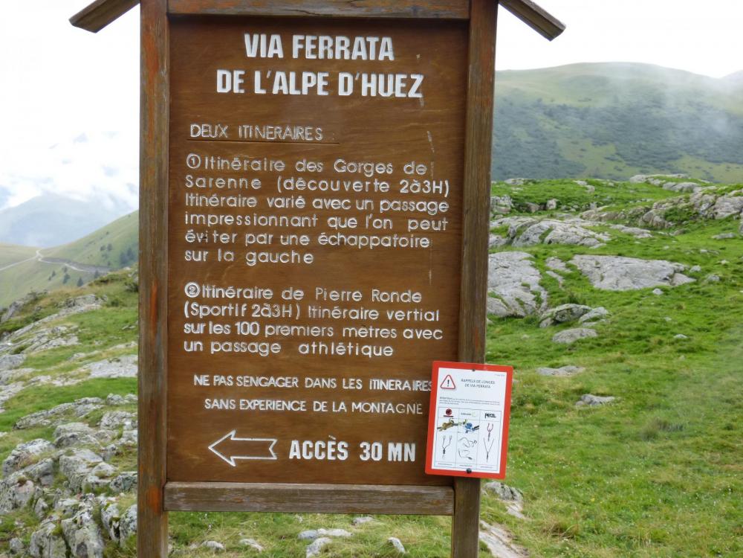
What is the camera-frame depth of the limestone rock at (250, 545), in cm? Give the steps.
Edges: (240, 539), (263, 550)
True size parallel to the image plane ≈ 29.8 cm
Size in the image = sqrt((263 - 240)^2 + (550 - 539)^2) = 25 px
Focal length ≈ 600 px
Distance from the camera = focal length * true size / size in the image = 600 * 29.8 / 25 = 715.2 cm
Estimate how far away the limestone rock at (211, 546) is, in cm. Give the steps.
Edges: (201, 543), (225, 549)
True size parallel to the image plane ≈ 28.1 cm
Size in the image = sqrt((225 - 201)^2 + (549 - 543)^2) = 25 px
Distance from the camera = focal length * true size / size in the image = 600 * 28.1 / 25 = 674.4 cm
